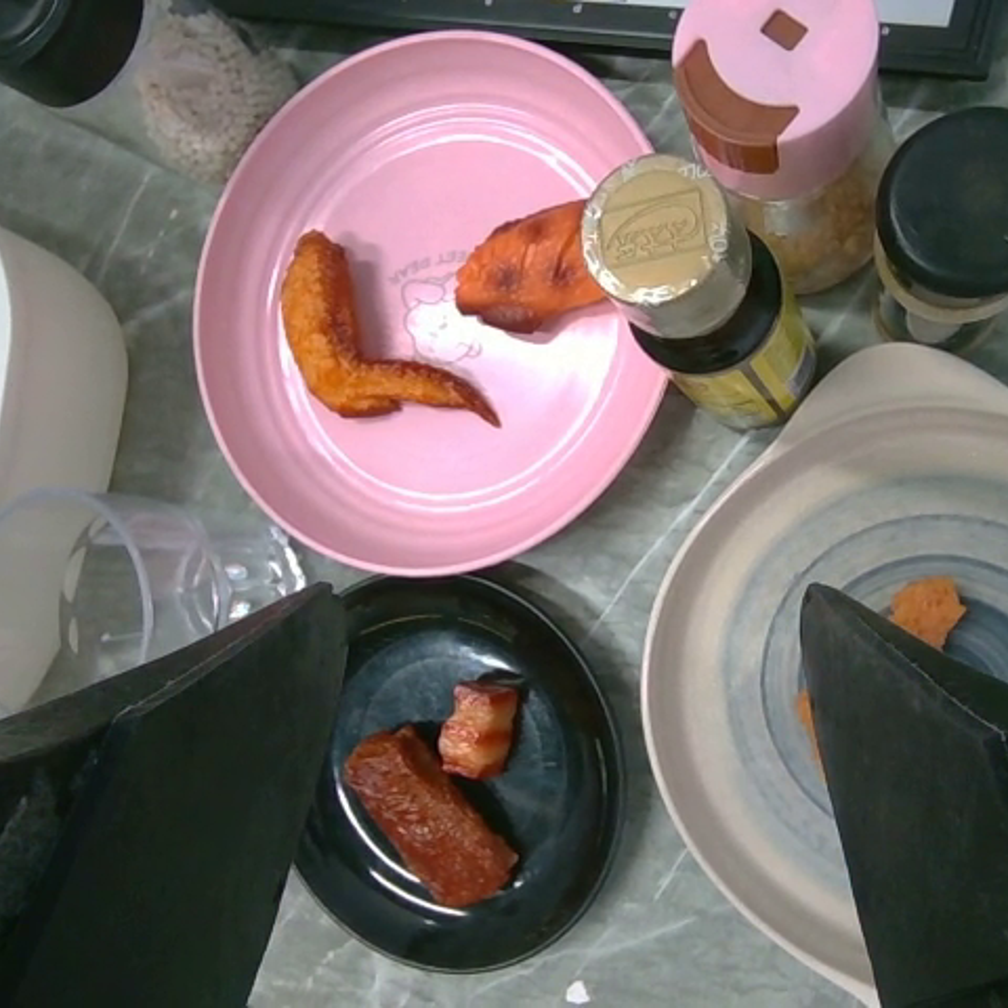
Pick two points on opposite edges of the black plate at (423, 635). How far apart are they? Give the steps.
Actual size ≈ 14.7 cm
Opposite edges: (436, 968), (503, 588)
Size in the image = √((503 - 436)² + (968 - 588)²) = 386 px
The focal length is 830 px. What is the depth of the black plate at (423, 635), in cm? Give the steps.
Distance = focal length · actual size / size in the image = 830 · 14.7 / 386 = 31.6 cm
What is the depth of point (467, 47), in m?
0.297
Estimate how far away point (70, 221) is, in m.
0.387
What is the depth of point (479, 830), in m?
0.303
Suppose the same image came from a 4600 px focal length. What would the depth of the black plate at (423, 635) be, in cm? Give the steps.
Distance = focal length · actual size / size in the image = 4600 · 14.7 / 386 = 175.2 cm
